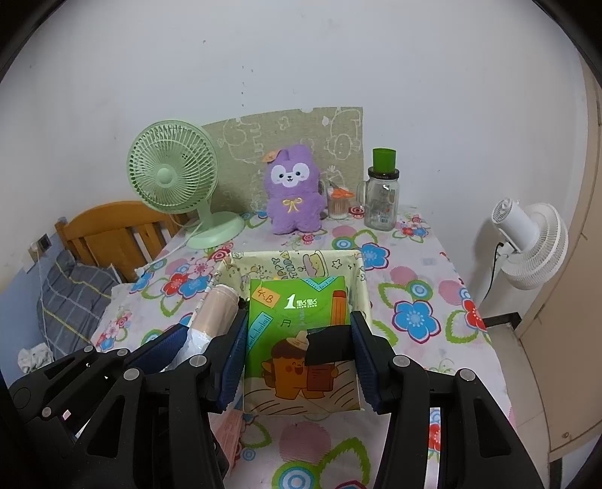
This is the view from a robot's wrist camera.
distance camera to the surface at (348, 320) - 106 mm.
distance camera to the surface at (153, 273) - 478 mm.
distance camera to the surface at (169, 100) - 472 mm.
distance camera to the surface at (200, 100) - 479 mm.
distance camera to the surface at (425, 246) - 454 mm.
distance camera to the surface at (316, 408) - 82 mm.
